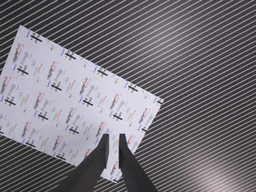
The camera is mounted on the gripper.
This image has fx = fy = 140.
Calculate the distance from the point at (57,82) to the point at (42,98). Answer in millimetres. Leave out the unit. 43
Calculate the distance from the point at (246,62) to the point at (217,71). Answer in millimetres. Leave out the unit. 60
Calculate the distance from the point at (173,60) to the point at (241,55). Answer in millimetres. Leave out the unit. 135
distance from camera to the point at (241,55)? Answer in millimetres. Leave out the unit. 279
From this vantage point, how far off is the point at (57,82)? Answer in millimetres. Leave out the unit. 271
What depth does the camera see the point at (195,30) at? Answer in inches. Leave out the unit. 10.5
